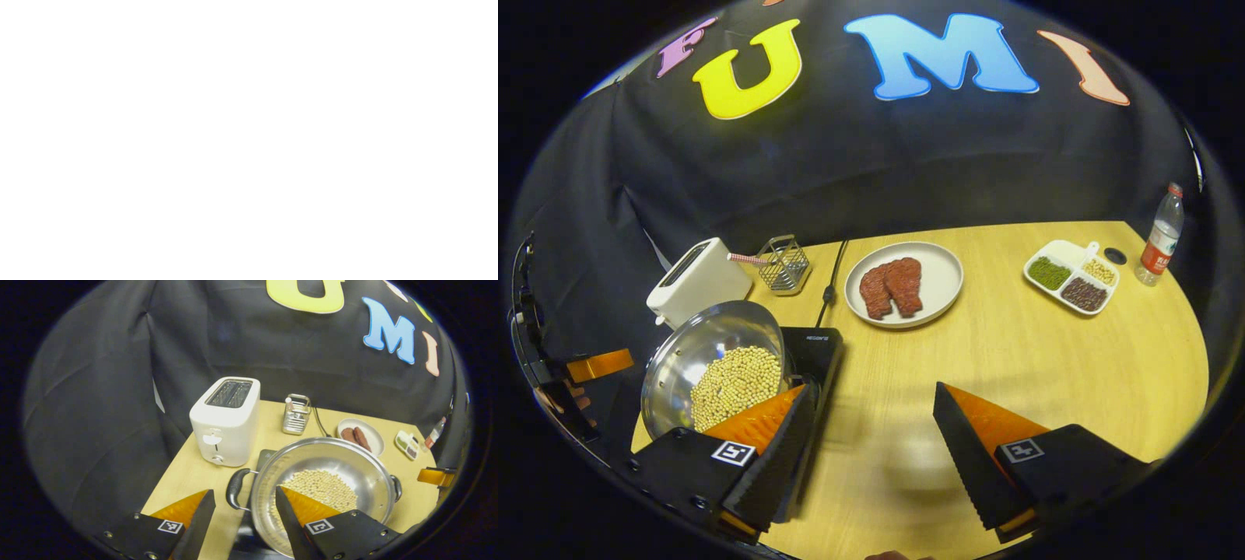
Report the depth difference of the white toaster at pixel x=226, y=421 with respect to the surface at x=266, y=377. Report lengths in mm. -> -335mm
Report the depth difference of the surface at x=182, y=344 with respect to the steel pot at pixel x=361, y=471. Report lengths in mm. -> 310mm
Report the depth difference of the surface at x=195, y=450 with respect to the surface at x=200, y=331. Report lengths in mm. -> -95mm
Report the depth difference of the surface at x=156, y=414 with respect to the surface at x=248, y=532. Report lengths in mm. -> 335mm
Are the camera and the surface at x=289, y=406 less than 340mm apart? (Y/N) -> N
